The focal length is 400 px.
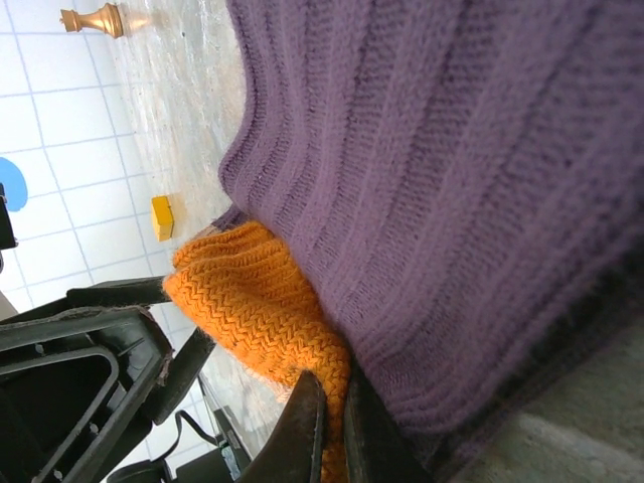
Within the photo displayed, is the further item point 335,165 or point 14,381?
point 14,381

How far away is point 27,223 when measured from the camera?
59.7cm

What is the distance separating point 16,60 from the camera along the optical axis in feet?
1.956

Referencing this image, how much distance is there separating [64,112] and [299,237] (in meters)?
0.695

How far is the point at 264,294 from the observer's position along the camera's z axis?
97 mm

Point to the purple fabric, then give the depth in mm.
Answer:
[453,151], 53 mm

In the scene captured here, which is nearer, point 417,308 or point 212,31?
point 417,308

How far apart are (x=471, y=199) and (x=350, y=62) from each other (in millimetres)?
29

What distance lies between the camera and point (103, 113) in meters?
0.639

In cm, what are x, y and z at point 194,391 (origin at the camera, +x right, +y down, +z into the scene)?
(-23.7, 27.1, 70.7)

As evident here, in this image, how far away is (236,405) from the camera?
36.2 centimetres

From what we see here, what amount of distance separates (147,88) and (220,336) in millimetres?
301

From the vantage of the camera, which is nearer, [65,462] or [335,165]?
[335,165]

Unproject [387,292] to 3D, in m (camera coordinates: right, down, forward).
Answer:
(0.012, 0.009, 0.073)

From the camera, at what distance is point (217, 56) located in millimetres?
141

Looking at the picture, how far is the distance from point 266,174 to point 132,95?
1.392ft

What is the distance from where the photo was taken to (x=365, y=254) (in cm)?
7.7

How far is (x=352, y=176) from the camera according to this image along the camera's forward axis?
0.074 m
